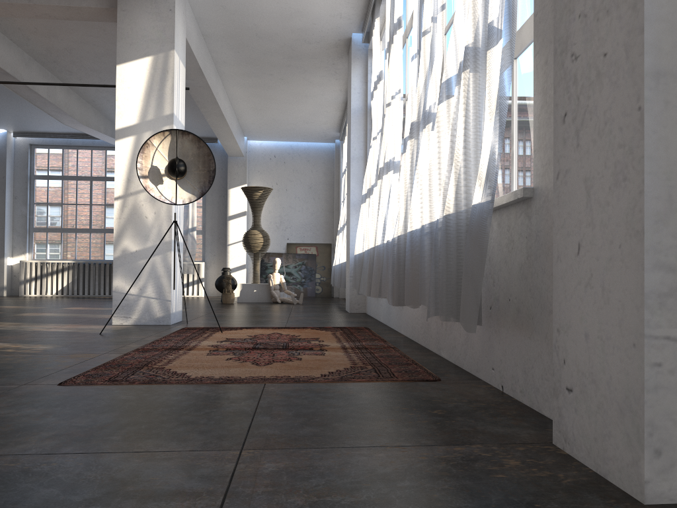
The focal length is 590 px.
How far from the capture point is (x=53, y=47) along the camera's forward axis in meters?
8.89

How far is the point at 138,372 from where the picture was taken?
302 cm

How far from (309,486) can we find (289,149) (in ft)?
46.8

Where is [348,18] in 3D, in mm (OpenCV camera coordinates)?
(-208, -3320, 7822)

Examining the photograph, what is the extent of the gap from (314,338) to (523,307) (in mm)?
2594

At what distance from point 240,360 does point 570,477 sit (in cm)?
234

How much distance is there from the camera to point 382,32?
7.65 metres

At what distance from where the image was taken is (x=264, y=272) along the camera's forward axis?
1477 cm

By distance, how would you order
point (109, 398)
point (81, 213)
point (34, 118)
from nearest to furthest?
point (109, 398), point (34, 118), point (81, 213)

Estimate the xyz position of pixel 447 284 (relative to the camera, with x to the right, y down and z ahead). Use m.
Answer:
(0.38, 0.08, 2.67)

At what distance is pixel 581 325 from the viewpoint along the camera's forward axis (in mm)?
1618

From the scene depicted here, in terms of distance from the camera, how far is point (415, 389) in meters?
2.66

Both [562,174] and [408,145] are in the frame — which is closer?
[562,174]

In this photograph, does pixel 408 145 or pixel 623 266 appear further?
pixel 408 145

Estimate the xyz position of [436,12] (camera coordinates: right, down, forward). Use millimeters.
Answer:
(480, -1686, 3880)

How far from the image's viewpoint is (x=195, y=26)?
7871mm

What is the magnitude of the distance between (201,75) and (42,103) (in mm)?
3516

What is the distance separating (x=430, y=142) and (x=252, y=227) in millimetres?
8346

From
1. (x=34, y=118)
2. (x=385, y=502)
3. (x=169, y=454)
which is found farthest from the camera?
(x=34, y=118)

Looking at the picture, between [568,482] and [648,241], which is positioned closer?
[648,241]

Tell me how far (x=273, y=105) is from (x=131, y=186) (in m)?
6.27

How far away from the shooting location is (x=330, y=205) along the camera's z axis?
599 inches

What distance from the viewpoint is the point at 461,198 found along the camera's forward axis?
2672 mm
